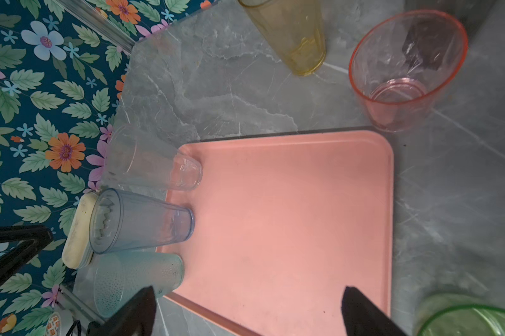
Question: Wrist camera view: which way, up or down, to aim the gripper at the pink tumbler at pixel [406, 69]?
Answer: up

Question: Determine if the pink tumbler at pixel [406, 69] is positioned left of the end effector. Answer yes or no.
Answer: no

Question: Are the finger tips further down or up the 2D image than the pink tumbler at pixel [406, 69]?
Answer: down

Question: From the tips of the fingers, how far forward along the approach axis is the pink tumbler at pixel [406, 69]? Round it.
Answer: 22 cm

